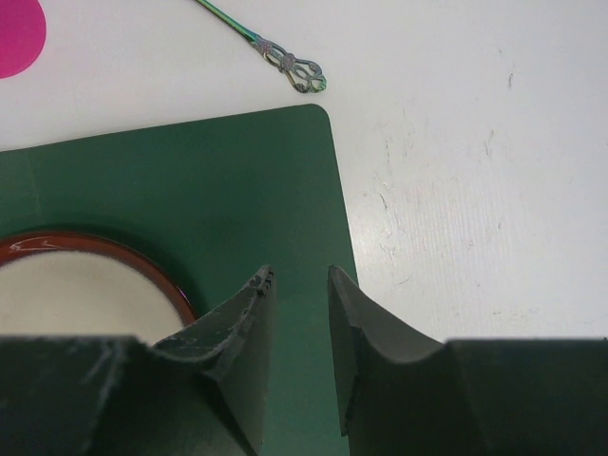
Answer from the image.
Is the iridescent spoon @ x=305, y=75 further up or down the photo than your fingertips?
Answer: In the photo, the iridescent spoon @ x=305, y=75 appears further up.
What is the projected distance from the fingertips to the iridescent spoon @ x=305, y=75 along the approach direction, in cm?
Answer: About 19.5 centimeters along the axis.
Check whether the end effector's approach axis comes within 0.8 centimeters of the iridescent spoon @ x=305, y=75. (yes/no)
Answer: no
